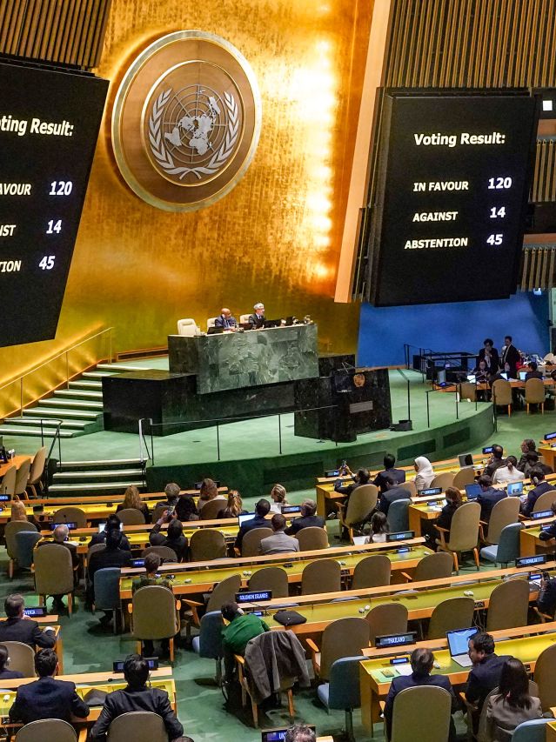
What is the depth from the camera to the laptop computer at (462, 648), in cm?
869.5
